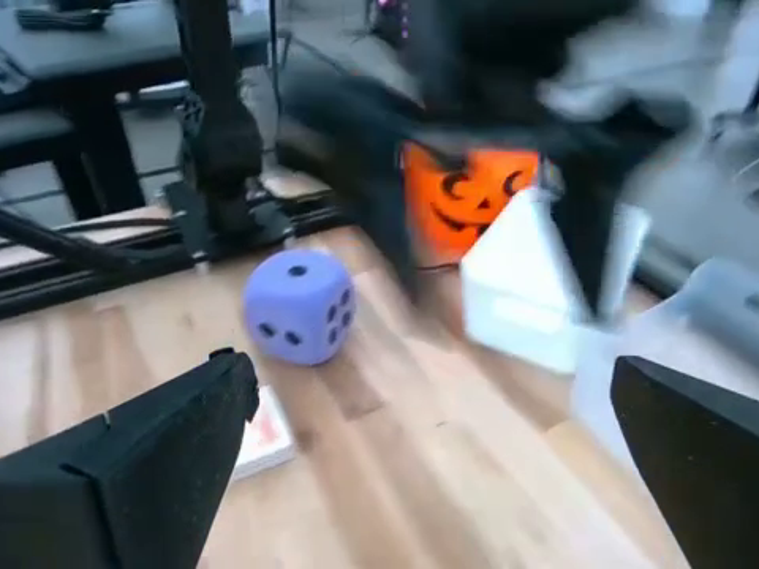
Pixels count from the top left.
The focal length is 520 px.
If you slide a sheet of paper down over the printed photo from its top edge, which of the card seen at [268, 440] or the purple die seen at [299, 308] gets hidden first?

the purple die

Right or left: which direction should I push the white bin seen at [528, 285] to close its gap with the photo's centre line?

left

